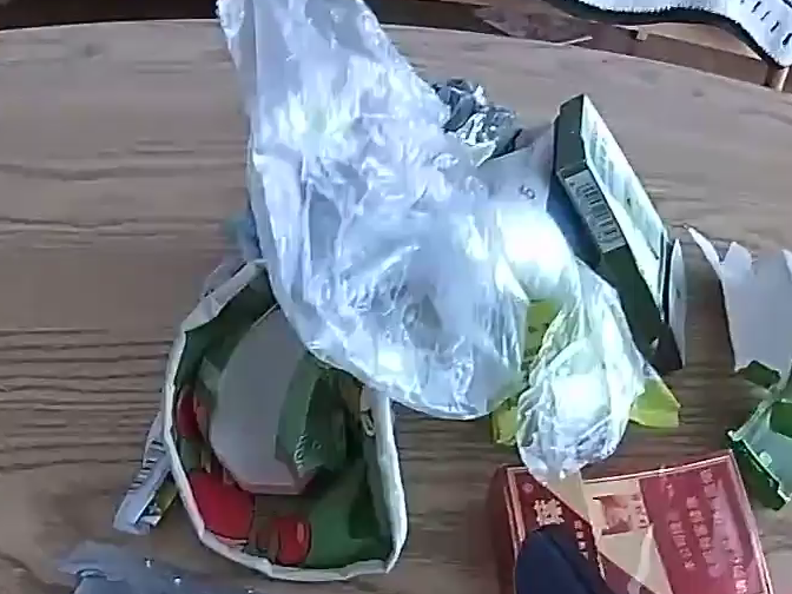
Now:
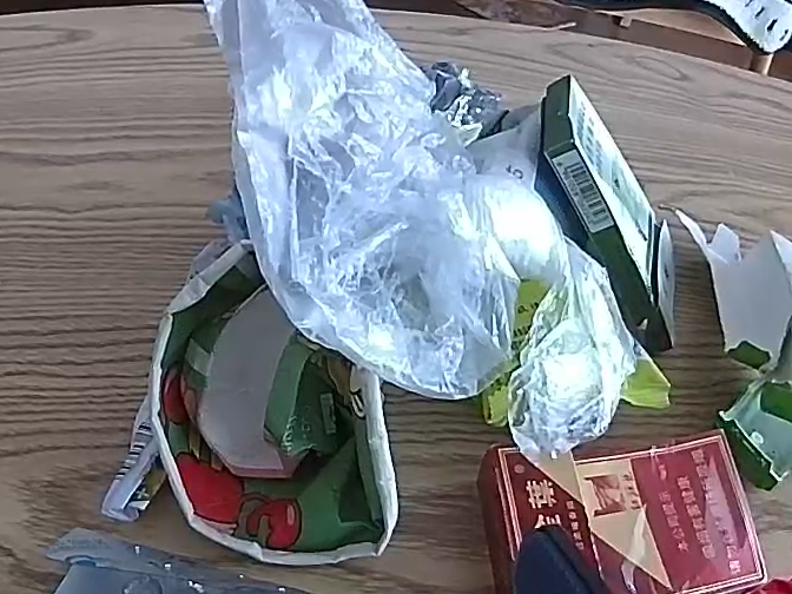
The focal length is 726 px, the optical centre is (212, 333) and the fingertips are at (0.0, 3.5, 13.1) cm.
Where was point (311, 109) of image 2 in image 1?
[326, 132]
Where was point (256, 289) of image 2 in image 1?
[268, 308]
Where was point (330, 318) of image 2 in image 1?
[341, 339]
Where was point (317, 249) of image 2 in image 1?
[329, 270]
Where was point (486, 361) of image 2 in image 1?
[495, 381]
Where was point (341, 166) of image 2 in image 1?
[354, 189]
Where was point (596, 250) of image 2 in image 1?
[607, 270]
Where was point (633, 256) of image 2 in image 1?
[644, 275]
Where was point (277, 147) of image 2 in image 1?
[291, 170]
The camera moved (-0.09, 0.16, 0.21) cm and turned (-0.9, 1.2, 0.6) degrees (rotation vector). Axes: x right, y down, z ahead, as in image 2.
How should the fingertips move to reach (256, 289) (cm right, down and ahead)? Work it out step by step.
Match in image 1: (268, 308)
Lens distortion: small
Corrected for the turn = (268, 308) rotated by (0.9, -1.2, -0.6) degrees = (252, 296)
Parallax in y = 296 - 289 = 7 px, too small to triangulate
Depth by eye ≈ 19.1 cm
Right of the camera = (x - centre x) × depth / focal length = (256 - 212) × 19.1 / 726 = 1.2 cm
Down from the camera = (y - centre y) × depth / focal length = (289 - 333) × 19.1 / 726 = -1.2 cm
Offset = (right, down, depth) - fingertips = (1.2, -1.2, 19.1) - (0.0, 3.5, 13.1) = (1.2, -4.7, 6.0) cm
Would closing now pinch that exact spot? no
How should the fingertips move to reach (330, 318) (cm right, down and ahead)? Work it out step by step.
Match in image 1: (341, 339)
Lens distortion: small
Corrected for the turn = (341, 339) rotated by (0.9, -1.2, -0.6) degrees = (325, 326)
Parallax in y = 326 - 318 = 8 px, too small to triangulate
Depth by eye ≈ 15.9 cm
Right of the camera = (x - centre x) × depth / focal length = (330 - 212) × 15.9 / 726 = 2.6 cm
Down from the camera = (y - centre y) × depth / focal length = (318 - 333) × 15.9 / 726 = -0.3 cm
Offset = (right, down, depth) - fingertips = (2.6, -0.3, 15.9) - (0.0, 3.5, 13.1) = (2.6, -3.8, 2.8) cm
Would closing now pinch that exact spot? no
